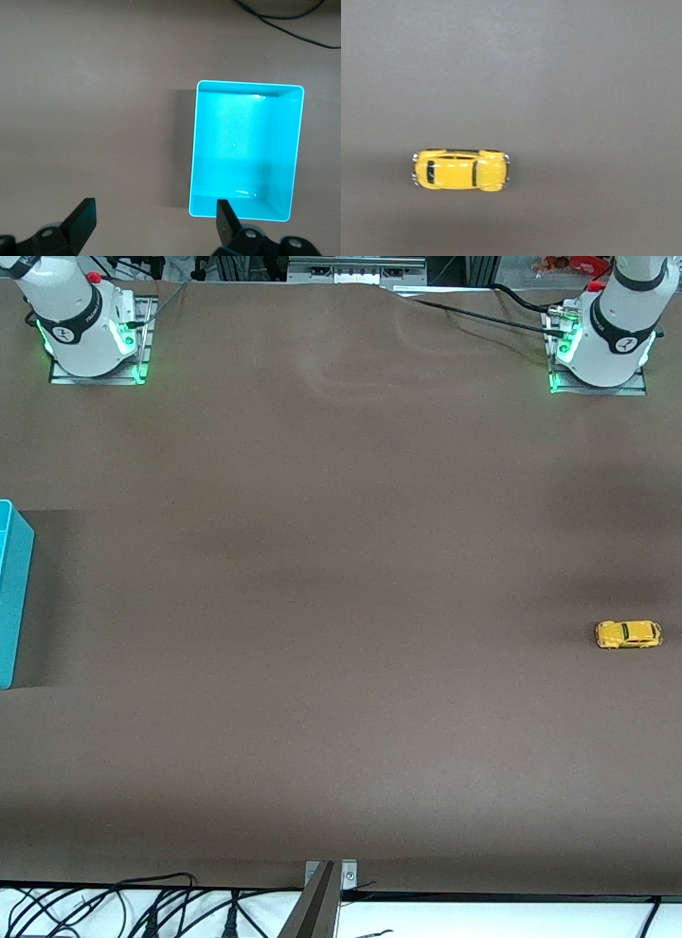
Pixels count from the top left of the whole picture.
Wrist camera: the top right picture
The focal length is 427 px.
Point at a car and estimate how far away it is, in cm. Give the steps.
Position in the image: (459, 168)
Endpoints: (413, 170), (508, 170)
Size in pixels = 508 - 413 = 95 px
Actual size ≈ 10.2 cm
Depth = focal length · actual size / size in pixels = 427 · 10.2 / 95 = 45.8 cm
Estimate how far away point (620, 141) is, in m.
0.501
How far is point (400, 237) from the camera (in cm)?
52.2
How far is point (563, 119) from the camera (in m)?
0.497
